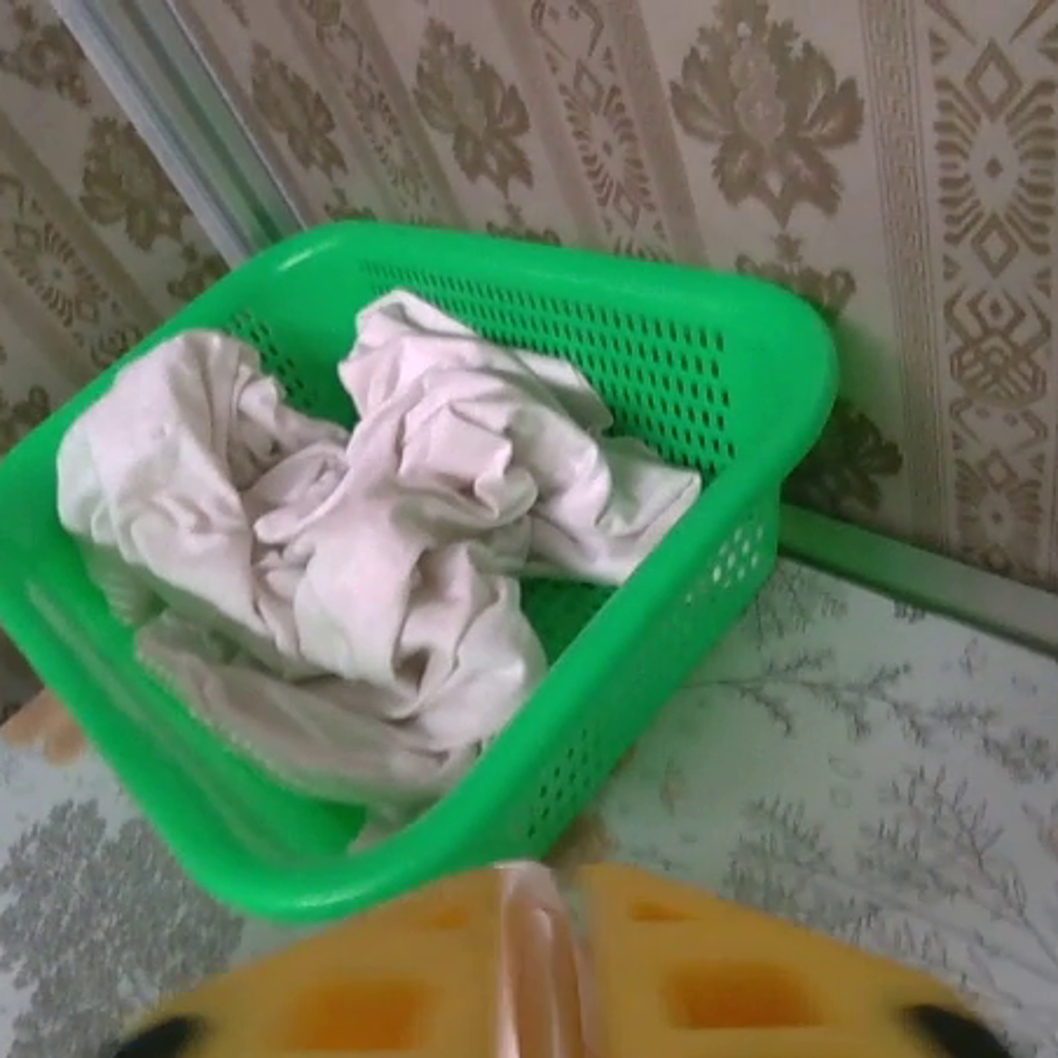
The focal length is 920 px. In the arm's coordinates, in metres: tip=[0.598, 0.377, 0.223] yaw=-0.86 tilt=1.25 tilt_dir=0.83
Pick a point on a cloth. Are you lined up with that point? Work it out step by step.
Cloth: pixel (310, 574)
Spot straight below the gripper: below the image
Gap right in the image ≈ -0.130 m
Gap up in the image ≈ 0.195 m
Image right, in the arm's axes = (cos(yaw), sin(yaw)) = (cos(-0.86), sin(-0.86)) = (0.652, -0.758)
Image up, in the arm's axes = (-sin(yaw), cos(yaw)) = (0.758, 0.652)
Move = gap right · image right + gap up · image up = -0.130 · (0.652, -0.758) + 0.195 · (0.758, 0.652) = (0.063, 0.226) m
New position = tip + move = (0.598, 0.377) + (0.063, 0.226) = (0.661, 0.603) m
Length of the move = √(0.063² + 0.226²) = 0.235 m
Lined up (within 0.02 m)? 0.235 ≥ 0.02, so no
